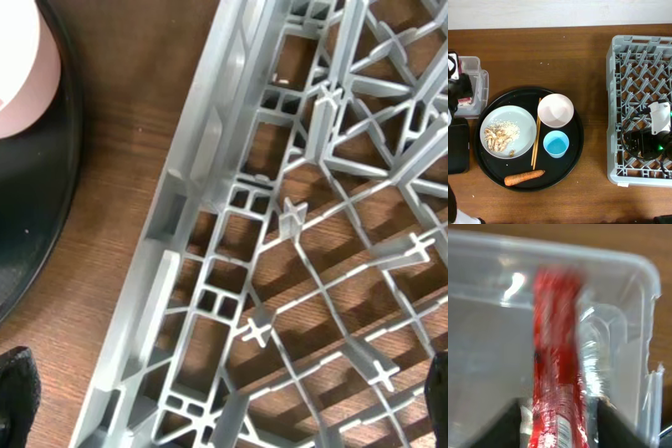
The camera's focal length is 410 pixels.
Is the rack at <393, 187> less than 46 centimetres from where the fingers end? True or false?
True
